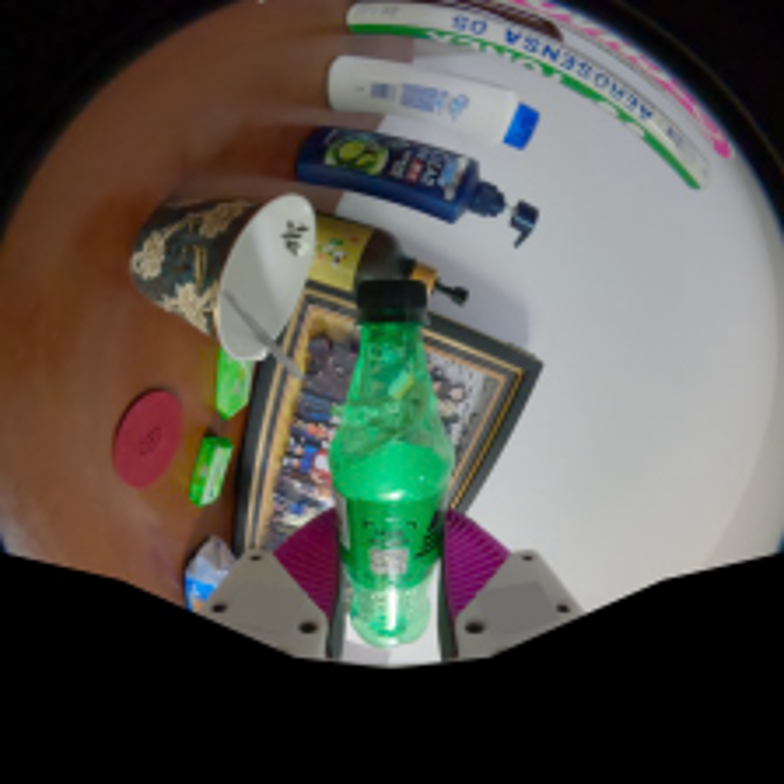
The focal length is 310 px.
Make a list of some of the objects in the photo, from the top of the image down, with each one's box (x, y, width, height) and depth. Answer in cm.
1. dark blue pump bottle: [298, 126, 241, 119], 22.4 cm
2. floral paper cup: [130, 196, 185, 164], 10.9 cm
3. yellow label pump bottle: [308, 214, 161, 90], 25.4 cm
4. framed picture: [234, 280, 308, 273], 40.8 cm
5. green small packet: [217, 346, 39, 74], 28.3 cm
6. red round coaster: [112, 392, 70, 94], 18.7 cm
7. green small packet: [189, 438, 45, 70], 28.7 cm
8. blue white packet: [186, 536, 48, 76], 31.4 cm

